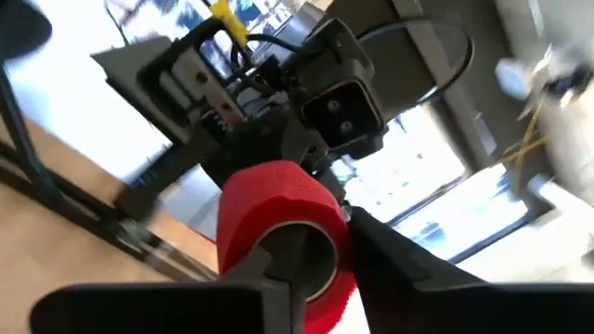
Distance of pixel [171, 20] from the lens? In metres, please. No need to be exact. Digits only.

2.99

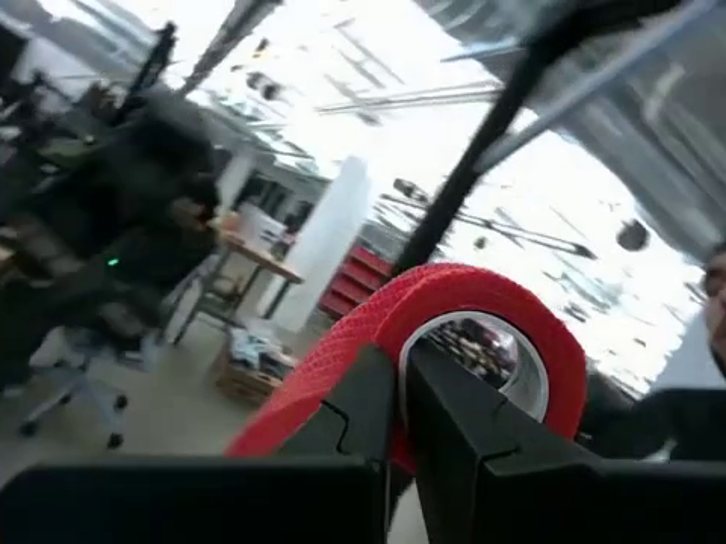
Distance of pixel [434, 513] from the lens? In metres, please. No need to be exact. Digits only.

0.08

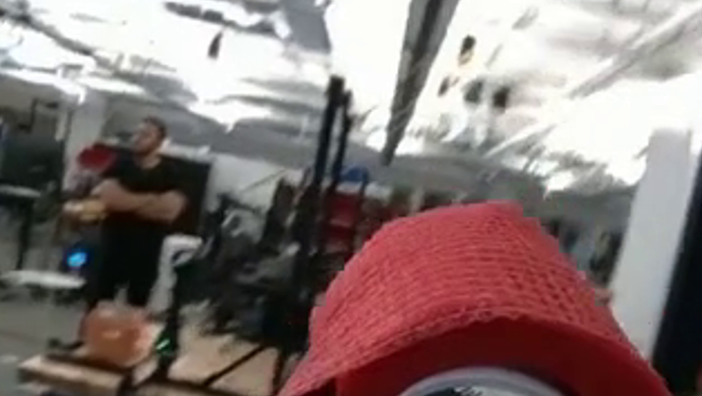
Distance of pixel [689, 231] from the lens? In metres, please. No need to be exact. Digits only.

0.64

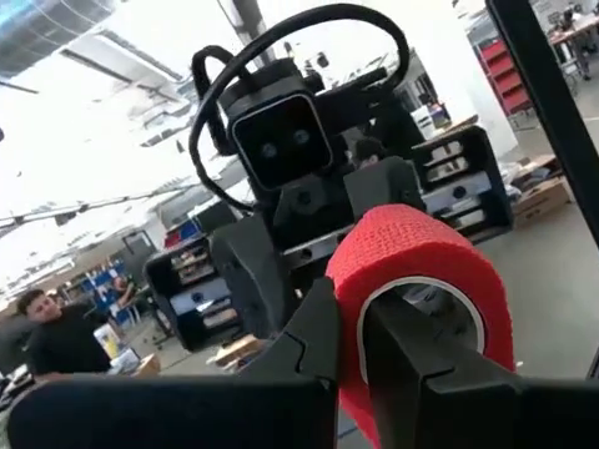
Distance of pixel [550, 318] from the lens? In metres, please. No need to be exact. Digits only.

2.15

